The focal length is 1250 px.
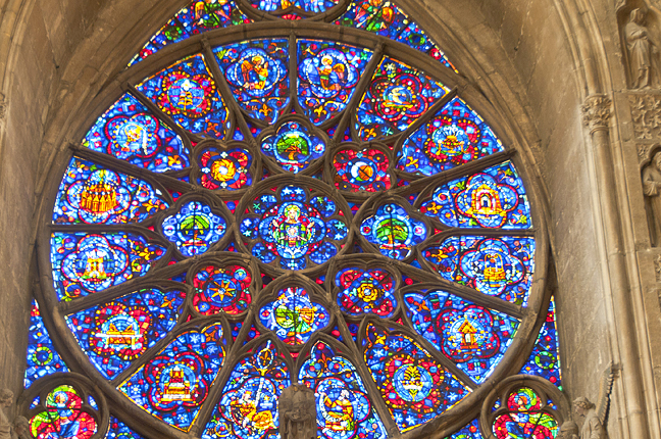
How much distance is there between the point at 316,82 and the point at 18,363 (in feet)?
13.8

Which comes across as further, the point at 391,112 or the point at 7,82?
the point at 391,112

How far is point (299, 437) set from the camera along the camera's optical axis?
1012 centimetres

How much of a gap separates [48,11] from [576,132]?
4.87 meters

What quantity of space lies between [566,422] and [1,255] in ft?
16.0

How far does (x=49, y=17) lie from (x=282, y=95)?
8.34 ft

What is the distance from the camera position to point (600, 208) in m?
10.3

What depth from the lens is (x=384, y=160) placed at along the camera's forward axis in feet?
40.6

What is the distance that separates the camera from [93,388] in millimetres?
10924

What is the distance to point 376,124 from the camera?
496 inches

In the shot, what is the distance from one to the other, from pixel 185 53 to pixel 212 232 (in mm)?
2100

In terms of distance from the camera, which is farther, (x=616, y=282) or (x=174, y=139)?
(x=174, y=139)

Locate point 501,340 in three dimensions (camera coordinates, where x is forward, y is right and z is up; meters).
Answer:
(11.47, 1.57, -1.11)

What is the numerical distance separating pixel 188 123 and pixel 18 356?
9.92 ft

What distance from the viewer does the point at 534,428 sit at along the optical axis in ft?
36.2

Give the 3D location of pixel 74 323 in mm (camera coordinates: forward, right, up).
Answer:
(11345, -2334, -946)

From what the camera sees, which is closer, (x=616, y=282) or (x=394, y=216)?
(x=616, y=282)

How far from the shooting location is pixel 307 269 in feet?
38.3

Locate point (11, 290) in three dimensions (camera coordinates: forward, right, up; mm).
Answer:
(10659, -2738, -609)

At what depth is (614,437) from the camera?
31.7 feet

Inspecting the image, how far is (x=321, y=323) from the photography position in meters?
11.5
